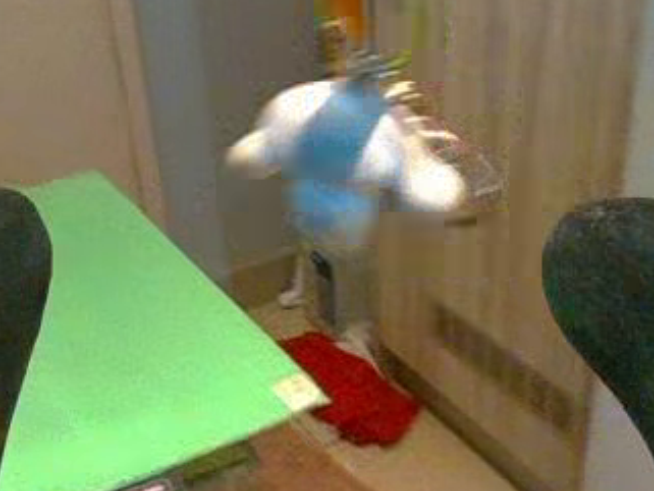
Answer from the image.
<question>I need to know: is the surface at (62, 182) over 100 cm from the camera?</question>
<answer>No.</answer>
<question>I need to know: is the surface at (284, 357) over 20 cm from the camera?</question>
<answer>Yes.</answer>
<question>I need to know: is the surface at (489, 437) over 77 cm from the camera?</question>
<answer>Yes.</answer>
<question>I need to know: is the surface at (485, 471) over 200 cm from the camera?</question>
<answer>No.</answer>
